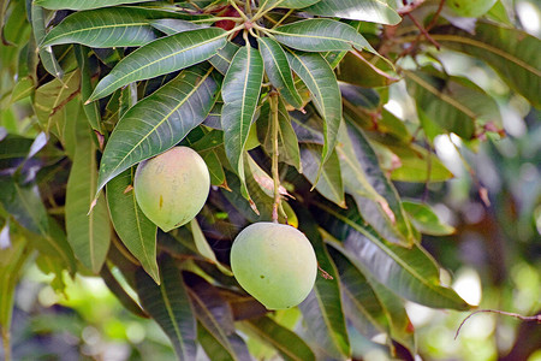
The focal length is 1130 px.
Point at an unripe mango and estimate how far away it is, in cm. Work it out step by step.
Pixel: (274, 264)
Endpoints: (242, 231), (305, 297)
Apparent size = √((305 − 242)² + (297 − 231)²) = 91 px
True size ≈ 7.7 cm
Depth = focal length × true size / apparent size = 1130 × 7.7 / 91 = 95.6 cm
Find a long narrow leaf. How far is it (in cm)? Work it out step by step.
Pixel: (241, 105)
Endpoints: (243, 194), (247, 46)
Apparent size = √((247 − 243)² + (194 − 46)²) = 148 px
True size ≈ 12.5 cm
Depth = focal length × true size / apparent size = 1130 × 12.5 / 148 = 95.4 cm
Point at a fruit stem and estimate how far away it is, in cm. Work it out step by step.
Pixel: (274, 152)
Endpoints: (273, 90), (277, 222)
Apparent size = √((277 − 273)² + (222 − 90)²) = 132 px
True size ≈ 11.9 cm
Depth = focal length × true size / apparent size = 1130 × 11.9 / 132 = 101.9 cm
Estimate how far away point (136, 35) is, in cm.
98.7
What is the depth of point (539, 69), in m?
1.372
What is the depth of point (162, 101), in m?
0.969
